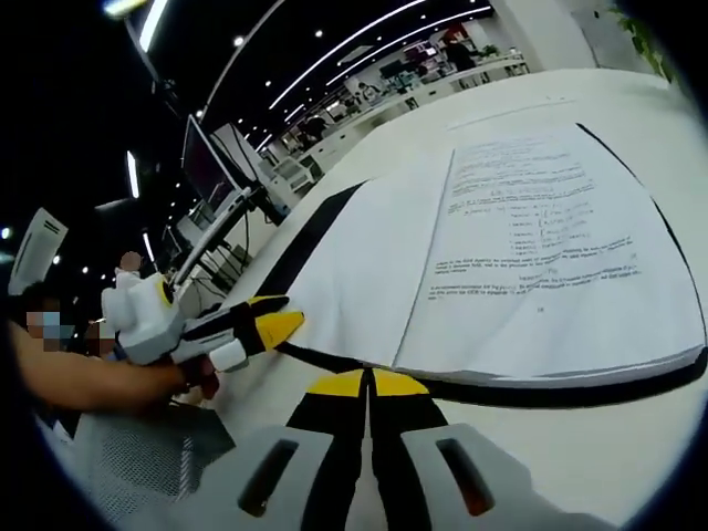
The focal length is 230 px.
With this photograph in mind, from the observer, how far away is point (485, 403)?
0.280ft

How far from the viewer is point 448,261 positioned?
0.482 ft

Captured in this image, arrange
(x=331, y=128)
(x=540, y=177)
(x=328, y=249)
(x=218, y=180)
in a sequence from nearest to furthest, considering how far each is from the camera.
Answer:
(x=540, y=177) → (x=328, y=249) → (x=218, y=180) → (x=331, y=128)

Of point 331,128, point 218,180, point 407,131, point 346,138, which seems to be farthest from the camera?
point 331,128

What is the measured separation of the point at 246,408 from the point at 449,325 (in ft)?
0.65

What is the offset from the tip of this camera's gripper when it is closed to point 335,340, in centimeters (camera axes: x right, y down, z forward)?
(-2.4, -1.2, 3.7)

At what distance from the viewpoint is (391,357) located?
124 millimetres

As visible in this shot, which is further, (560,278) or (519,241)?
(519,241)

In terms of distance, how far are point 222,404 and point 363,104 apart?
20.785ft

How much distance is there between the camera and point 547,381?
0.07m

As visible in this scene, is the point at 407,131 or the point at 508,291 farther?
the point at 407,131

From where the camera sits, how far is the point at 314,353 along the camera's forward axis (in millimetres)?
178

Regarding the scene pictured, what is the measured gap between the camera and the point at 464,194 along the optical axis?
0.618 feet

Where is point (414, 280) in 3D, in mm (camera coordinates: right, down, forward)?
(35, 6, 155)

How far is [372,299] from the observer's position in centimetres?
16.9

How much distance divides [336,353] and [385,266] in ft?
0.26

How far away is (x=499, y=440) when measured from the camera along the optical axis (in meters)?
0.07

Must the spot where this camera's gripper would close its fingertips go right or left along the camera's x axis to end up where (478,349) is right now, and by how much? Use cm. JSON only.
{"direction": "right", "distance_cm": 5.0}

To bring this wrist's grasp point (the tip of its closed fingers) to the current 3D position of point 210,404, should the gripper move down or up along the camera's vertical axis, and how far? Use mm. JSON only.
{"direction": "down", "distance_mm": 106}

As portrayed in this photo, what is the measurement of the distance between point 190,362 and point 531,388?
0.23 meters

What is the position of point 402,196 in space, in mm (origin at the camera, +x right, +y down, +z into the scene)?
(46, -87, 261)

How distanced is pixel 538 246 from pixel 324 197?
0.47 metres

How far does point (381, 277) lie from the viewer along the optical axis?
0.18 m

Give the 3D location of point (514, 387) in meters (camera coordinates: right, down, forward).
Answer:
(0.068, 0.052, 0.079)

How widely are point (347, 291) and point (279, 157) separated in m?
5.89

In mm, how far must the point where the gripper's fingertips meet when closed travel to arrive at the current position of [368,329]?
34

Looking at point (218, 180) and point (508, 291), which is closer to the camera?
point (508, 291)
